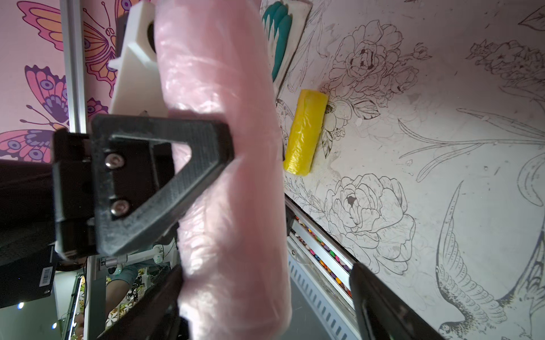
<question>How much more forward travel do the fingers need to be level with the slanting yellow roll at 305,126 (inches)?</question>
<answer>10.2 inches.</answer>
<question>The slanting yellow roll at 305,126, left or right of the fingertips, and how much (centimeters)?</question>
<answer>Around 6.3 centimeters to the right.</answer>
